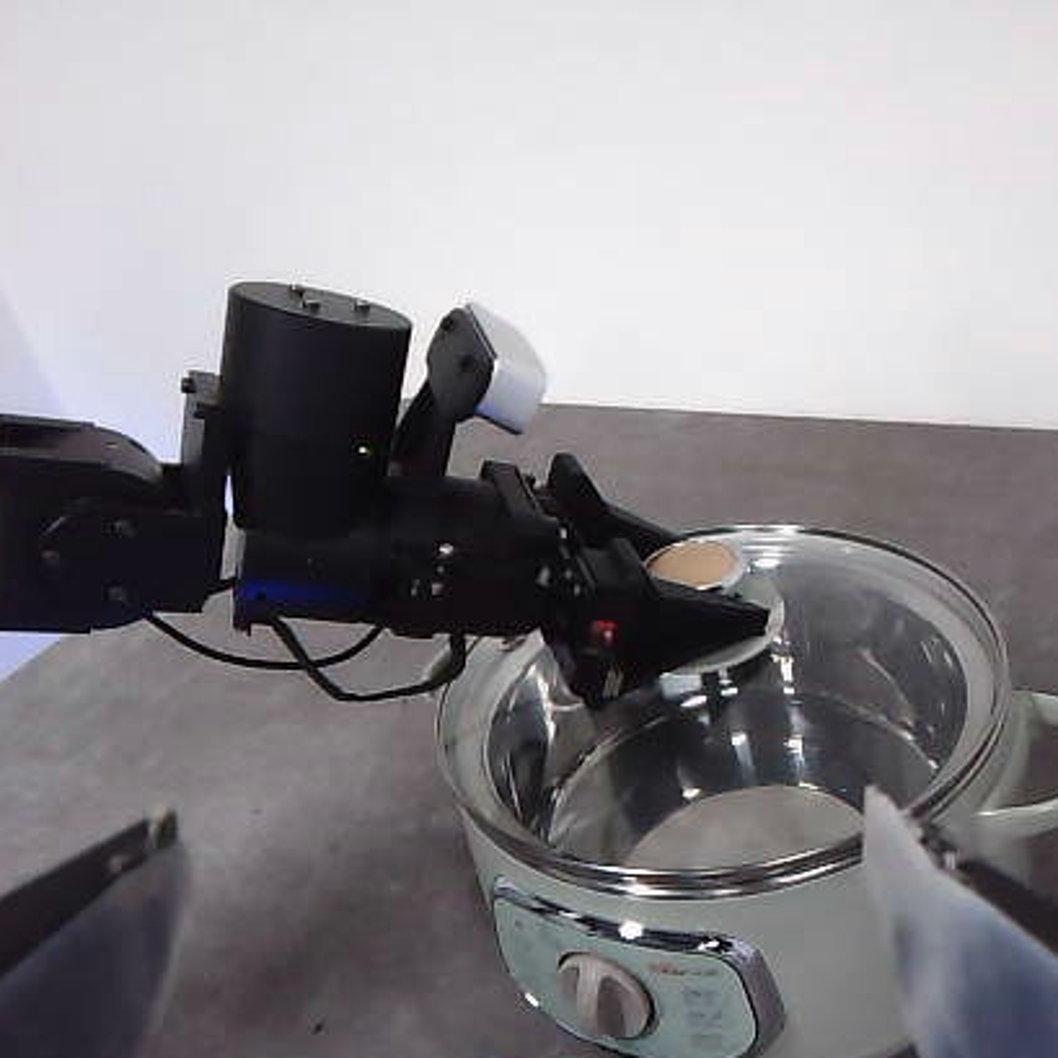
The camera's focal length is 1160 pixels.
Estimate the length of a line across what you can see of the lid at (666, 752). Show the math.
Physical size ≈ 22.4 cm
Opposite edges: (495, 836), (978, 600)
Size in pixels = √((978 - 495)² + (836 - 600)²) = 538 px
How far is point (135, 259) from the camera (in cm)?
121.7
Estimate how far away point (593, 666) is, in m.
0.45
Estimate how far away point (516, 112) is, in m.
0.90
